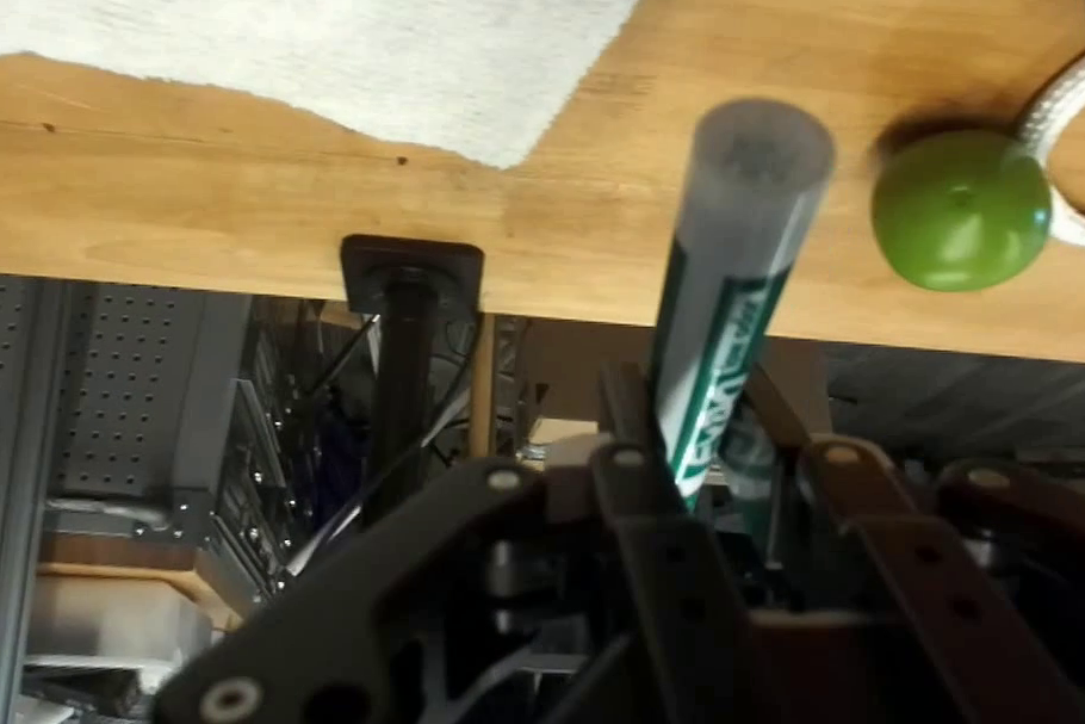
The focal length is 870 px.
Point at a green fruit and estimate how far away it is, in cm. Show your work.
Position in the image: (960, 195)
Edge pixels: (961, 131), (961, 290)
Size in the image = 290 - 131 = 159 px
Physical size ≈ 6.3 cm
Distance = focal length * physical size / size in the image = 870 * 6.3 / 159 = 34.5 cm
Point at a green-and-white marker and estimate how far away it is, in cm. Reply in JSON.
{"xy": [695, 362], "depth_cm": 13.8}
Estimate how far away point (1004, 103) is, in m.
0.344
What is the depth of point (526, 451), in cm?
102.1
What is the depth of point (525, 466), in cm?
12.4
